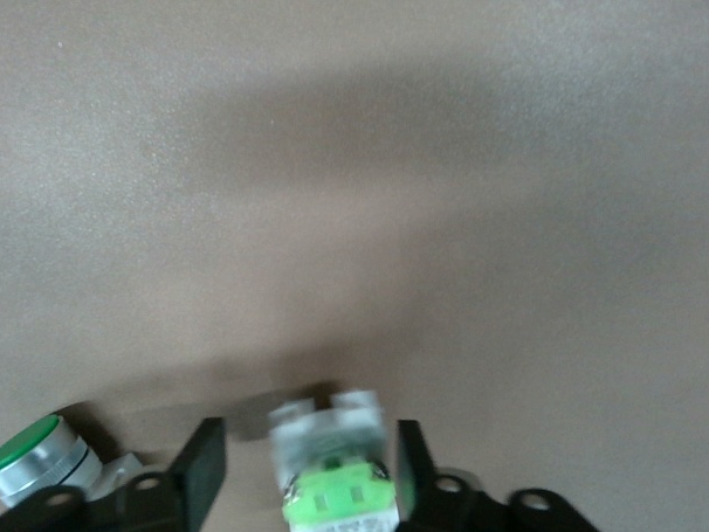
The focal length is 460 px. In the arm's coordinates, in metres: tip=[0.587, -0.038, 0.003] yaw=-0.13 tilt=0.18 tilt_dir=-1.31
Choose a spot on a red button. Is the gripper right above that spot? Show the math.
Red button: pixel (332, 484)
Going straight down, the gripper lands at: (309, 457)
Error right in the image ≈ 0.008 m
Error up in the image ≈ 0.001 m
Image right, in the arm's axes = (cos(yaw), sin(yaw)) = (cos(-0.13), sin(-0.13)) = (0.992, -0.130)
Image up, in the arm's axes = (-sin(yaw), cos(yaw)) = (0.130, 0.992)
Move = error right · image right + error up · image up = 0.008 · (0.992, -0.130) + 0.001 · (0.130, 0.992) = (0.008, 0.000) m
Target = tip + move = (0.587, -0.038) + (0.008, 0.000) = (0.595, -0.038) m
Distance to move = √(0.008² + 0.000²) = 0.008 m
Lined up (within 0.02 m)? 0.008 < 0.02, so yes
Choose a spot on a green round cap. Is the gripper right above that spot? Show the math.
Green round cap: pixel (21, 442)
Going straight down, the gripper lands at: (309, 457)
Error right in the image ≈ -0.095 m
Error up in the image ≈ 0.016 m
Image right, in the arm's axes = (cos(yaw), sin(yaw)) = (cos(-0.13), sin(-0.13)) = (0.992, -0.130)
Image up, in the arm's axes = (-sin(yaw), cos(yaw)) = (0.130, 0.992)
Move = error right · image right + error up · image up = -0.095 · (0.992, -0.130) + 0.016 · (0.130, 0.992) = (-0.092, 0.028) m
Target = tip + move = (0.587, -0.038) + (-0.092, 0.028) = (0.495, -0.010) m
Distance to move = √((-0.092)² + 0.028²) = 0.096 m
Lined up (within 0.02 m)? 0.096 ≥ 0.02, so no
